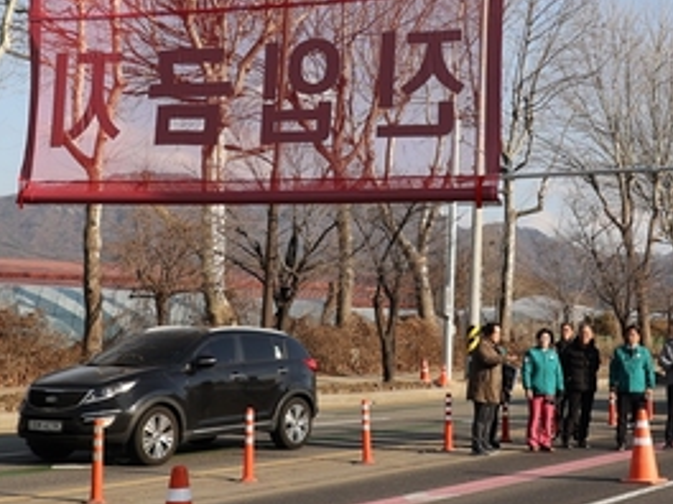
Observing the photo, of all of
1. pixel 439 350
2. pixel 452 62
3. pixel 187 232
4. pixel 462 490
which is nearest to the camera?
pixel 452 62

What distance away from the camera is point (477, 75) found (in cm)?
1012

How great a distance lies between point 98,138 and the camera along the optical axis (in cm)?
1159

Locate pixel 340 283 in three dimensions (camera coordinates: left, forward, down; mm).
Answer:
(-187, 45801, 1142)

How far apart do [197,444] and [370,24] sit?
9738mm

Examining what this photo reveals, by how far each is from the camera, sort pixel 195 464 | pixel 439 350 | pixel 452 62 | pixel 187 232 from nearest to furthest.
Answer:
1. pixel 452 62
2. pixel 195 464
3. pixel 187 232
4. pixel 439 350

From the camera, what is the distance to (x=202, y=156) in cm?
1122

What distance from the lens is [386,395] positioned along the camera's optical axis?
32955 millimetres

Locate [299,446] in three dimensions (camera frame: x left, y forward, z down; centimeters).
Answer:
(50, 1831, 279)

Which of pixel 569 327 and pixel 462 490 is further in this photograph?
pixel 569 327

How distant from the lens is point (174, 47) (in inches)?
453

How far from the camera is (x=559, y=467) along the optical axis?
1595cm

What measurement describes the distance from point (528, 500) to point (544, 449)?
5714mm

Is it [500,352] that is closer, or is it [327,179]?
[327,179]

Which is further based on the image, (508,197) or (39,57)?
(508,197)

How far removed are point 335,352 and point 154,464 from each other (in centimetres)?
2799

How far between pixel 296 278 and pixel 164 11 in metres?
26.5

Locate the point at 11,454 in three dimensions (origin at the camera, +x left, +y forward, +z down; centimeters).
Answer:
(431, 1762, 269)

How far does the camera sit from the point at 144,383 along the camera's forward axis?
52.2 ft

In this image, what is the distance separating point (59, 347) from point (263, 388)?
17408 mm

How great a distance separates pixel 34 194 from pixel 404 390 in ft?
77.9

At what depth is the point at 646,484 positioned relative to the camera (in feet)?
45.2

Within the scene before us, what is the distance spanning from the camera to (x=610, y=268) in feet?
233
